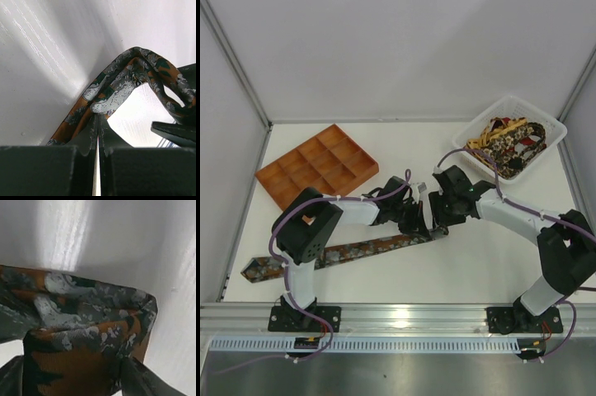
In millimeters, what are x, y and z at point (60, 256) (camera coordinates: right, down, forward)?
(-22, -23, 205)

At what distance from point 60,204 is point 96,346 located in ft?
0.30

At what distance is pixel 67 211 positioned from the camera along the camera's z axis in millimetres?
196

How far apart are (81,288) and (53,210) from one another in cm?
4.5

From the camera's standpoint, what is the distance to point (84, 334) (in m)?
0.14

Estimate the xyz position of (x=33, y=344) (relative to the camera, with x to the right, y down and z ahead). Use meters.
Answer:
(-0.023, 0.018, 0.129)

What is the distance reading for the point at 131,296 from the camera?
0.20 meters

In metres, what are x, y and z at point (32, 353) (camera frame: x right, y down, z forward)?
(-0.024, 0.021, 0.129)

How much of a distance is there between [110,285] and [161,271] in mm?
29

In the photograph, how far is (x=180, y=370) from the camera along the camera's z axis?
21.9cm

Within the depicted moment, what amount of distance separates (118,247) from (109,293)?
0.03 meters

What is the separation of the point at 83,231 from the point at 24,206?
35 millimetres

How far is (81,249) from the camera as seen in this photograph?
0.20m

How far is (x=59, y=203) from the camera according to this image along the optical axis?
7.69 inches

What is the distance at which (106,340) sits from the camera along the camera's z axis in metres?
0.14

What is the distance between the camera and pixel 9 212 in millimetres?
201

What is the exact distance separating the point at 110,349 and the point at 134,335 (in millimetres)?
26

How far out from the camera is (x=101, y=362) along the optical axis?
13.7 cm
